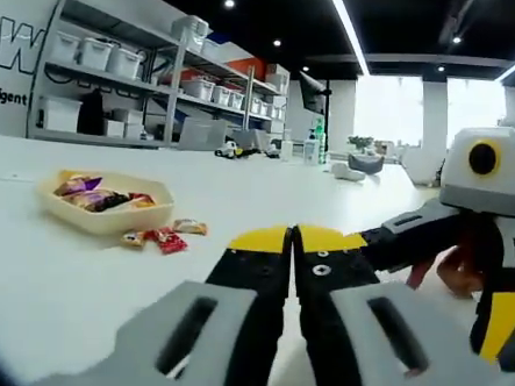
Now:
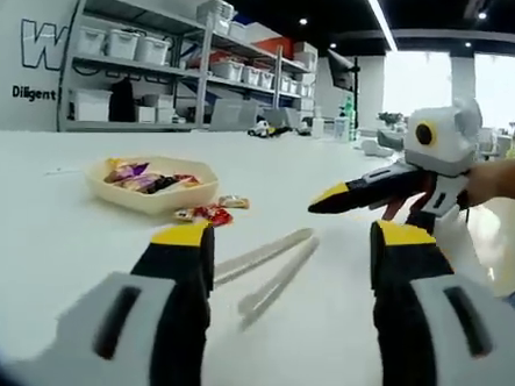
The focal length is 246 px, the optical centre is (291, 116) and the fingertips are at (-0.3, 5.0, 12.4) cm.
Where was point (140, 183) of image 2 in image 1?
[89, 199]
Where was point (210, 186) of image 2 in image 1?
[165, 208]
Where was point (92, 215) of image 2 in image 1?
[38, 232]
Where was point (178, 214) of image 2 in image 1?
[126, 237]
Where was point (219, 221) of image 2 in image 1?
[170, 248]
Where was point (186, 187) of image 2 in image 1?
[138, 207]
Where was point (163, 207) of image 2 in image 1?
[111, 228]
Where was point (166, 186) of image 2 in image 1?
[116, 205]
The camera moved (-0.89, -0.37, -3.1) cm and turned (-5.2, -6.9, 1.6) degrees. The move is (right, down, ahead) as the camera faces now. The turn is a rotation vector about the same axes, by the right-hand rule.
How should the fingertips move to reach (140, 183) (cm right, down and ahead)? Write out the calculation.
In image 1: (89, 199)
Lens distortion: too large to triangulate
Depth by eye ≈ 26.6 cm
Right of the camera ≈ -19.6 cm
Down from the camera ≈ 8.6 cm
Offset = (right, down, depth) - fingertips = (-19.6, 8.6, 26.6) - (-0.3, 5.0, 12.4) = (-19.3, 3.6, 14.2) cm
Between the fingers? no
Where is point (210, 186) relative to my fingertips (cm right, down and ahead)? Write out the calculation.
In image 1: (165, 208)
Lens distortion: too large to triangulate
Depth by eye ≈ 28.8 cm
Right of the camera ≈ -10.1 cm
Down from the camera ≈ 8.8 cm
Offset = (right, down, depth) - fingertips = (-10.1, 8.8, 28.8) - (-0.3, 5.0, 12.4) = (-9.8, 3.8, 16.4) cm
Between the fingers? no
